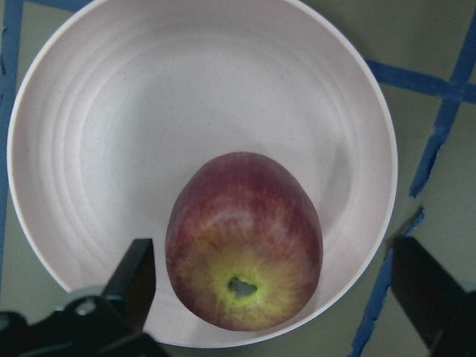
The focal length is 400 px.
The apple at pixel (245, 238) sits 12 millimeters from the gripper's fingertips.
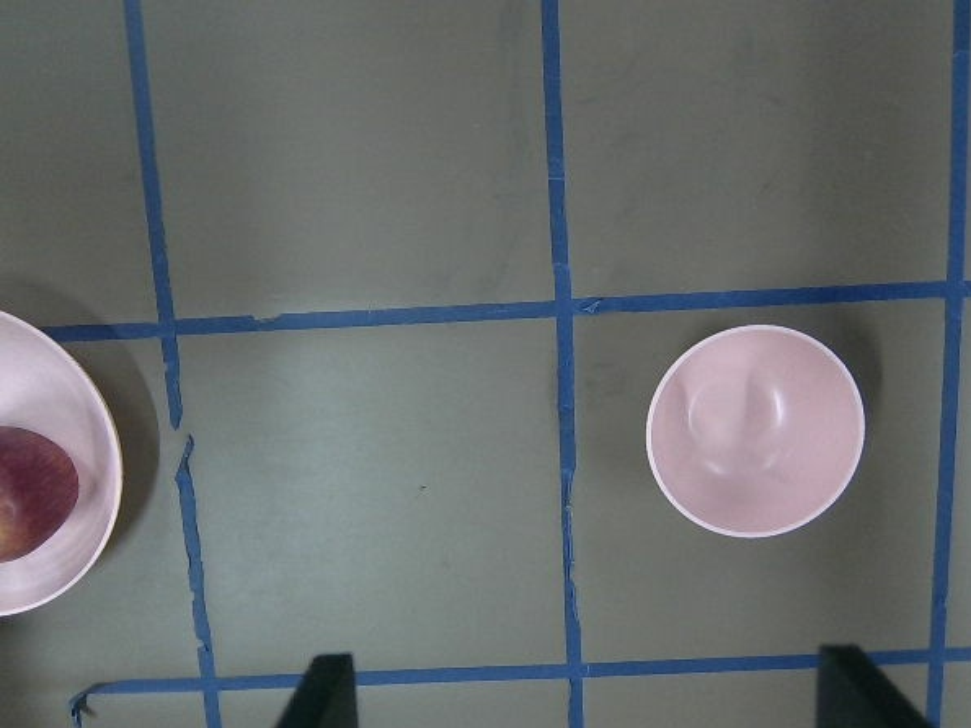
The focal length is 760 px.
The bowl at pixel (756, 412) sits 331 millimeters from the gripper's fingertips.
